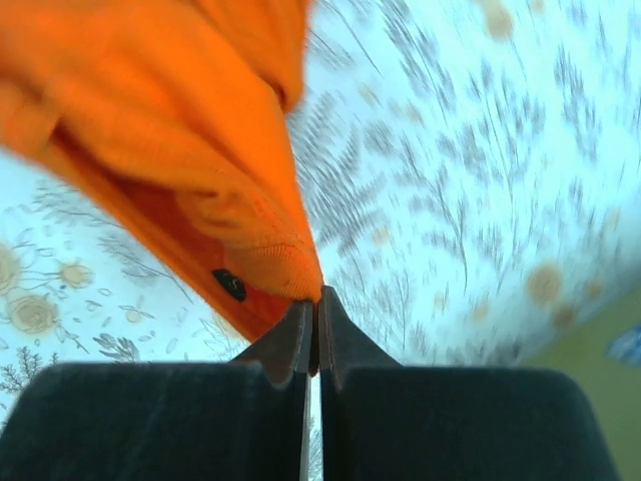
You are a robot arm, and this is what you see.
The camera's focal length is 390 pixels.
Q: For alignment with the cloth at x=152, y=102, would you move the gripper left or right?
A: Left.
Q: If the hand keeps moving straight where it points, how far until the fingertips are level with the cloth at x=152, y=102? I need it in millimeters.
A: About 111 mm.
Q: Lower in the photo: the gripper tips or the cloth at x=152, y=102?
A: The gripper tips.
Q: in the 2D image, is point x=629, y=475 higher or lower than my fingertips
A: Lower.
